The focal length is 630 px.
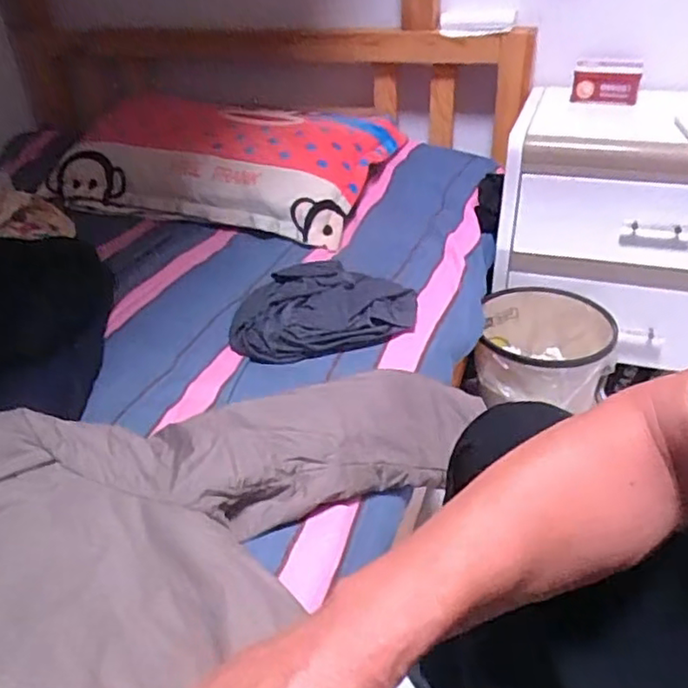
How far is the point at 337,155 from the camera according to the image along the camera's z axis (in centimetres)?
122.0

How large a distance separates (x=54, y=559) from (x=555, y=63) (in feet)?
4.35

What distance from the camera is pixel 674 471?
368 millimetres

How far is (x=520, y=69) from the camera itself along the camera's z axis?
1.30m

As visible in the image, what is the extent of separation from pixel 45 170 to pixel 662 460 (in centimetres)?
132.8

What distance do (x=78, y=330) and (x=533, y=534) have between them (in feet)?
2.59

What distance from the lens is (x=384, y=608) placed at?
1.090 feet

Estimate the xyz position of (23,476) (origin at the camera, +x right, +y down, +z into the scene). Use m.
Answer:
(-0.289, 0.119, 0.571)

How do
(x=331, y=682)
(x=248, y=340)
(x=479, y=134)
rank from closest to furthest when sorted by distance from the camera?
(x=331, y=682), (x=248, y=340), (x=479, y=134)

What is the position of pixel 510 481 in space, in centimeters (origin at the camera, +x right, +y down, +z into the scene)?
(9.8, 8.1, 37.4)

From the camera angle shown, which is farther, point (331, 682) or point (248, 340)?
point (248, 340)

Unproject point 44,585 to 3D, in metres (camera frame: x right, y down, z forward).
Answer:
(-0.231, 0.186, 0.489)

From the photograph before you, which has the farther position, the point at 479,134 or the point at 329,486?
the point at 479,134

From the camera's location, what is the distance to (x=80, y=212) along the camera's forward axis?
1.27 meters

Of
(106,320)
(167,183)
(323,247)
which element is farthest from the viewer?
(167,183)

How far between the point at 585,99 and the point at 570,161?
23.7 centimetres

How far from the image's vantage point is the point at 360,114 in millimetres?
1355

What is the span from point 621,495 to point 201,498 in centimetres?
36.8

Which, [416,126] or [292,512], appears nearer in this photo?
[292,512]

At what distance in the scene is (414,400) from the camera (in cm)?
78.2

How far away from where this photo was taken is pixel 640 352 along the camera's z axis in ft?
3.77

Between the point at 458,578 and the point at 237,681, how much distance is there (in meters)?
0.12

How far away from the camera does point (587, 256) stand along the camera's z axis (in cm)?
110.6
